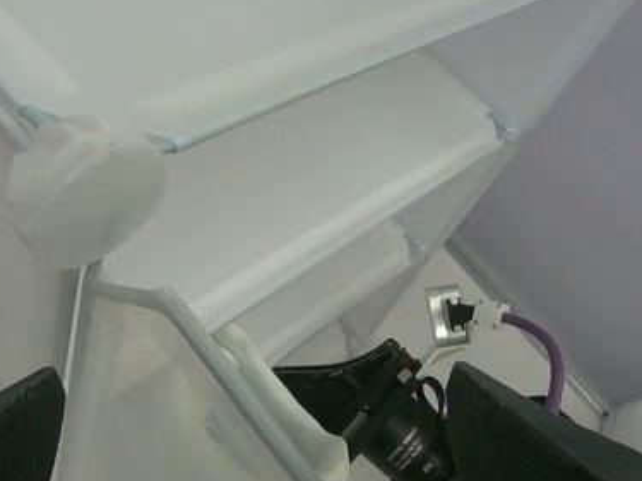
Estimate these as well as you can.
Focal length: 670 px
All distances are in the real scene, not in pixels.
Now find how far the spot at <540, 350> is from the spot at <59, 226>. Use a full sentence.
As the crow flies, the spot at <59, 226> to the spot at <540, 350> is 78.6cm.
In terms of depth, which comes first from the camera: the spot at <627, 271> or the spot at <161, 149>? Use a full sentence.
Measured from the camera, the closer of the spot at <627, 271> and the spot at <161, 149> is the spot at <161, 149>.
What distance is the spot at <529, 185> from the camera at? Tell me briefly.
The spot at <529, 185> lies at roughly 88.8cm from the camera.
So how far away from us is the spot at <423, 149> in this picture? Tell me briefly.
The camera is separated from the spot at <423, 149> by 46.5cm.
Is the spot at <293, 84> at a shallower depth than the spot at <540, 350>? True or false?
true
